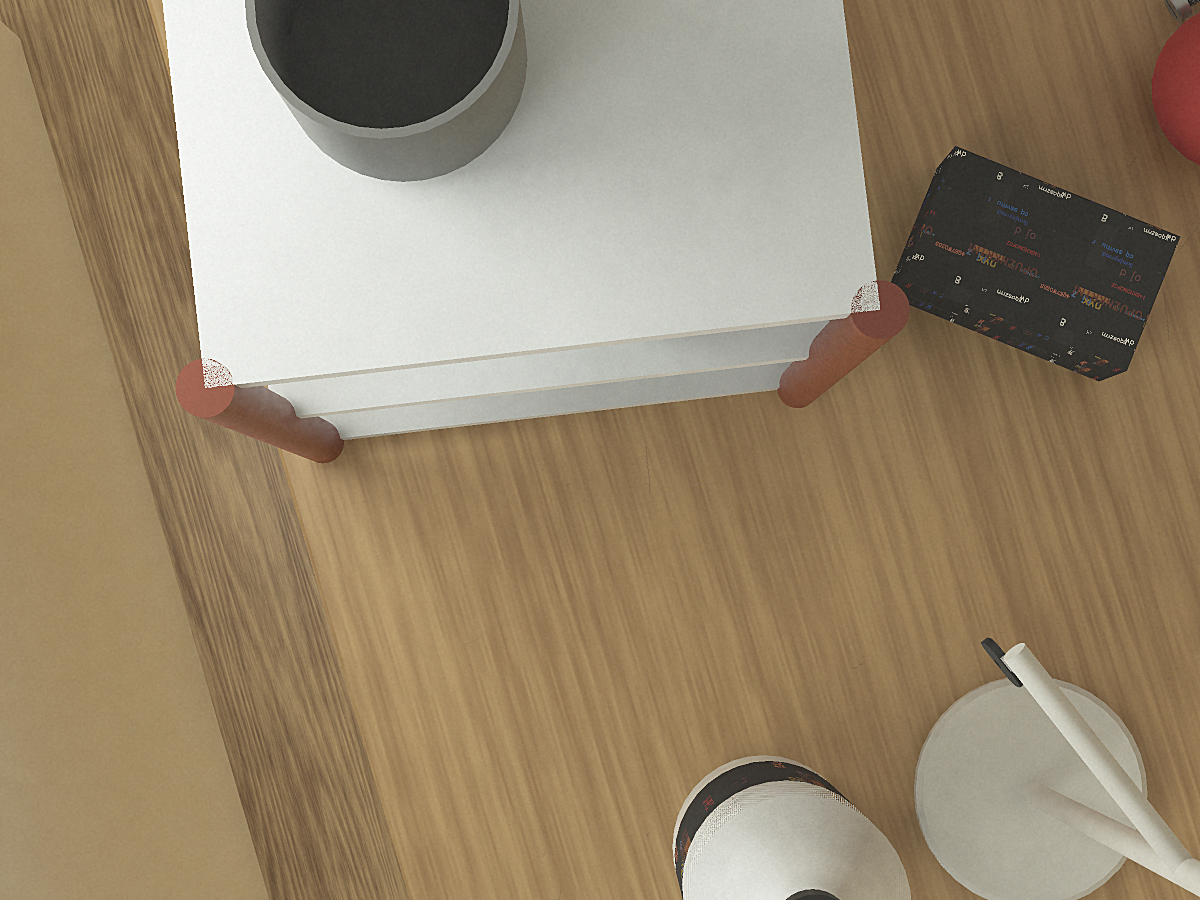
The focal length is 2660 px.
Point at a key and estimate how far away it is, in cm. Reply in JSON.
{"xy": [999, 660], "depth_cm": 96.7}
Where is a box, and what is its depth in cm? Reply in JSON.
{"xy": [1033, 265], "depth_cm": 121.8}
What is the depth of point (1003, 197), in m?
1.220
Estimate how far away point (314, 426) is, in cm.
115.4
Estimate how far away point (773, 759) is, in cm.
125.2
